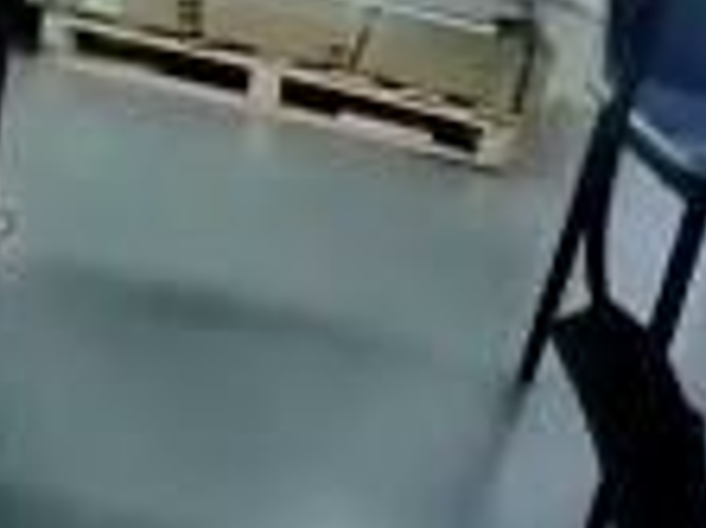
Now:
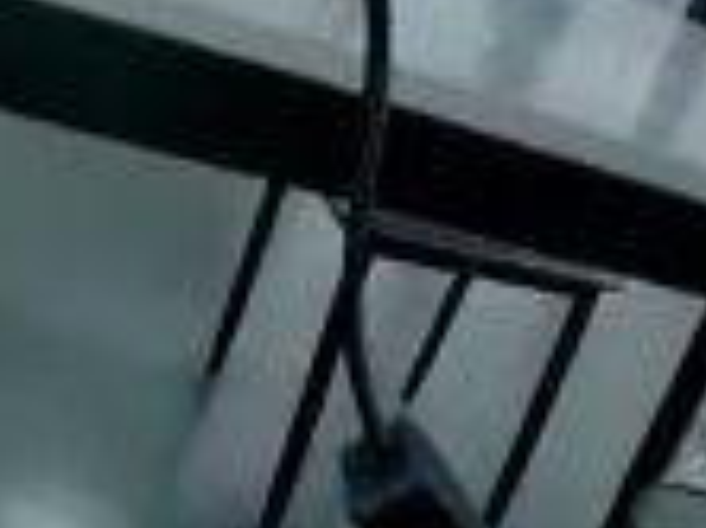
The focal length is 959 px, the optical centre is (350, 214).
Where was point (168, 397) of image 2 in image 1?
[477, 401]
